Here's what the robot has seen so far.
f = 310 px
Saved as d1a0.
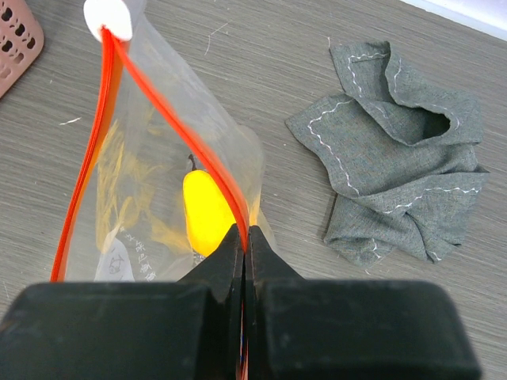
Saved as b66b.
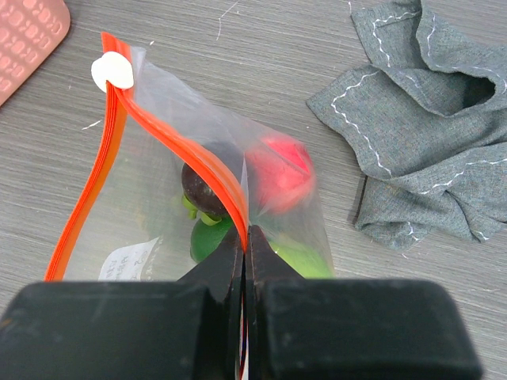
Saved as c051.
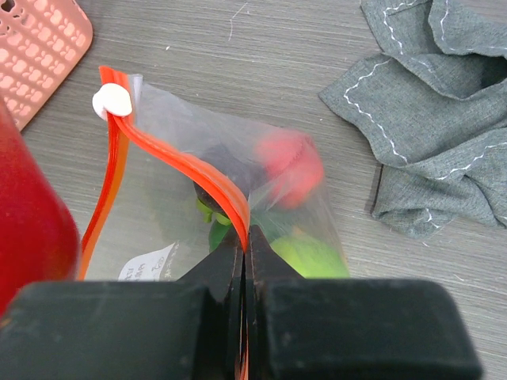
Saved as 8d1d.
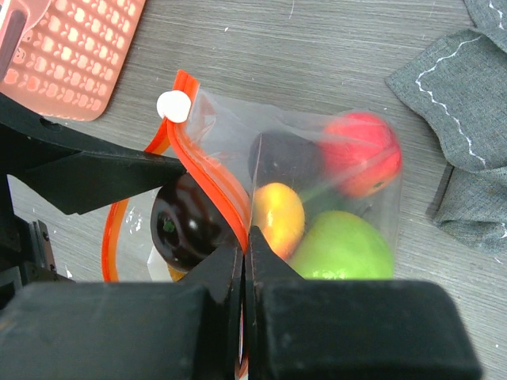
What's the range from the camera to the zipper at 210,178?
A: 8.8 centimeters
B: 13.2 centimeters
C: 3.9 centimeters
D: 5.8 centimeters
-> B: 13.2 centimeters
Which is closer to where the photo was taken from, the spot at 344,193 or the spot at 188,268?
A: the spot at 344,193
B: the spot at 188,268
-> B: the spot at 188,268
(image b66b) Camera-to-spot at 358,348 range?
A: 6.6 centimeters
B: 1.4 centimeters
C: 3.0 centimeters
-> C: 3.0 centimeters
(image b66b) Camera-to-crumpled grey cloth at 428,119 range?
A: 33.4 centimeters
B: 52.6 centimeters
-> A: 33.4 centimeters
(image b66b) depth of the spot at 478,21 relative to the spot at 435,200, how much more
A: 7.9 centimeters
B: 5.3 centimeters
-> B: 5.3 centimeters
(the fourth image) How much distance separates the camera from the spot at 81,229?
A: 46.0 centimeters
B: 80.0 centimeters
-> A: 46.0 centimeters
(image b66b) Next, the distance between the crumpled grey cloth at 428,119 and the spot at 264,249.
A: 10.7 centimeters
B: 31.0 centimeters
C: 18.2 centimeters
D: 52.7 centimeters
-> B: 31.0 centimeters
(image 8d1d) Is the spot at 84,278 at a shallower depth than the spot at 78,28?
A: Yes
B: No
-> B: No
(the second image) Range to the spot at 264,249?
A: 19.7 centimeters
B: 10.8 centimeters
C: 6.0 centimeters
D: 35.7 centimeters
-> B: 10.8 centimeters
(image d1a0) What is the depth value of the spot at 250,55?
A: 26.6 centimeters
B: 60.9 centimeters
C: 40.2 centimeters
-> C: 40.2 centimeters
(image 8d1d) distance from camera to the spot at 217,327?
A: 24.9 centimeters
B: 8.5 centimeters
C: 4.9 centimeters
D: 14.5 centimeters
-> C: 4.9 centimeters
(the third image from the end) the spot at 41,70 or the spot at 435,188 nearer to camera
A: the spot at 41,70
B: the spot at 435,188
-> B: the spot at 435,188
